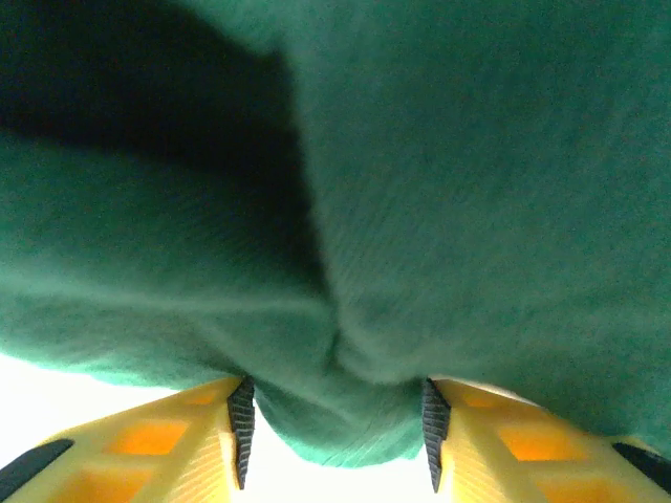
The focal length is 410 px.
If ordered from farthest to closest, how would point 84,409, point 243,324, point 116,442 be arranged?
1. point 84,409
2. point 243,324
3. point 116,442

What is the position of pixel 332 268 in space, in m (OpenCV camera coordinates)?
(0.000, 0.003, 0.079)

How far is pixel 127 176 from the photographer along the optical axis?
0.074 m

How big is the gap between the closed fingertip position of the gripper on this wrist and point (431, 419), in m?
0.021

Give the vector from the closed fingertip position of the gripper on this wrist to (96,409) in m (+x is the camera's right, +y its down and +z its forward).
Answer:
(-0.078, 0.018, 0.039)

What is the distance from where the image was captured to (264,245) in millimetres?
78

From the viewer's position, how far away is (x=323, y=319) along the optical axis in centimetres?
8.6

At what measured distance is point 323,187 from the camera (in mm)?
71

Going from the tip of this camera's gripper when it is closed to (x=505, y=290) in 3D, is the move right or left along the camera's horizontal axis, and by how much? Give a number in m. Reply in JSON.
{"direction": "right", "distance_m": 0.031}

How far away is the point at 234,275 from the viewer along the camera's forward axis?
0.258 feet

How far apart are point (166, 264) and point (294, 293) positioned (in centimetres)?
2.5

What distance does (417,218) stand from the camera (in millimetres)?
71

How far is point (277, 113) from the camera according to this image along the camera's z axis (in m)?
0.067

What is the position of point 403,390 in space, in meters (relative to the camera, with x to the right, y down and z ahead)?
(0.017, 0.034, 0.100)

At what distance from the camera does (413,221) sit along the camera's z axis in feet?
0.234

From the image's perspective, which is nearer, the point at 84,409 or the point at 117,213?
the point at 117,213

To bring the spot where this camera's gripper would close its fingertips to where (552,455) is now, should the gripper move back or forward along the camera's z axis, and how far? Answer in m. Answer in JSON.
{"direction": "back", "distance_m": 0.026}

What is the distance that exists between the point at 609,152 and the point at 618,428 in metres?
0.058

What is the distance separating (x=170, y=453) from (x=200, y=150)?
0.050m

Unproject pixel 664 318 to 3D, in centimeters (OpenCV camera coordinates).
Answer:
(5.9, 1.2, 7.3)

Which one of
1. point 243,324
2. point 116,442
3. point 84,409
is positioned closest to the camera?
point 116,442

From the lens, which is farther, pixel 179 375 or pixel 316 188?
pixel 179 375

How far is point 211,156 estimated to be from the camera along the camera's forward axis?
74 mm

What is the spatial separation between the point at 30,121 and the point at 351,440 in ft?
0.330

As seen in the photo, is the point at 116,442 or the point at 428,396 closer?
the point at 116,442

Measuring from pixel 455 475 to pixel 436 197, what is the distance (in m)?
0.048

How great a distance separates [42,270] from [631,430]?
121 mm
